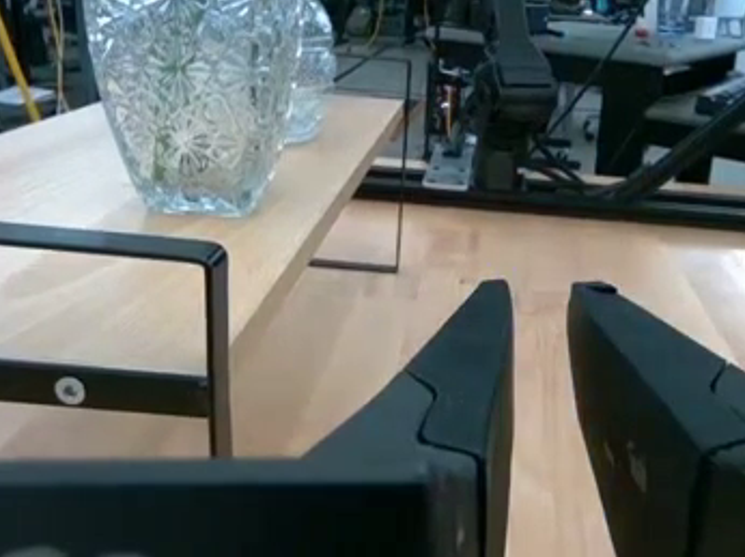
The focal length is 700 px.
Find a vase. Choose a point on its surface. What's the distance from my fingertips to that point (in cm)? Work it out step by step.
Where the fingertips would meet: at (535, 301), depth ≈ 11.0 cm
Vase: at (190, 3), depth ≈ 24.4 cm
Forward = object depth - fingertip depth = 24.4 - 11.0 = 13.4 cm
Right of the fingertips ≈ -10.9 cm
Down from the fingertips ≈ -8.1 cm
Distance = √(forward² + right² + down²) = √(13.4² + (-10.9)² + (-8.1)²) = 19.1 cm
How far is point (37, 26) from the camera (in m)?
4.370
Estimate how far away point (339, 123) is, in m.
0.459
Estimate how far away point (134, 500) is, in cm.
3.5
